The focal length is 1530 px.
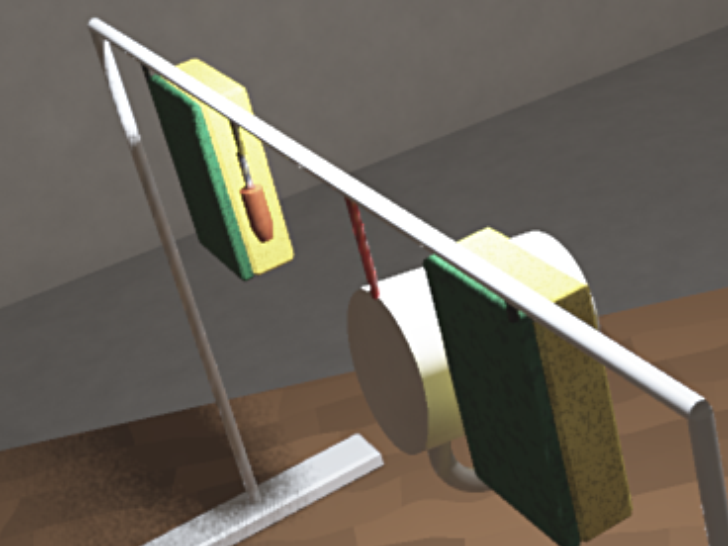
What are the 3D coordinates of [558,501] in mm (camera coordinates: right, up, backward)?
(64, -75, -504)

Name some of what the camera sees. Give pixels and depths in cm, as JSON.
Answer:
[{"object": "sponge", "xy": [531, 396], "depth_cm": 48.5}, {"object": "plug", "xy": [256, 204], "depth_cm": 66.6}]

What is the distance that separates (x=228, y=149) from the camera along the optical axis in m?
0.71

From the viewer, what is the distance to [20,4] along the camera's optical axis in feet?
8.99

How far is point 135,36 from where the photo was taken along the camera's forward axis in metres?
2.84

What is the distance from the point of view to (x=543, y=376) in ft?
1.58

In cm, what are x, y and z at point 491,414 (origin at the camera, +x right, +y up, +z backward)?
(4.3, -4.8, -52.3)

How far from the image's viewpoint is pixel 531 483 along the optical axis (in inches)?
20.37

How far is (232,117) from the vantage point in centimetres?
63.9

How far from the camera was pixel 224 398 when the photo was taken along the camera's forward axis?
0.91 metres

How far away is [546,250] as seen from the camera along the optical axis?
1.969 ft
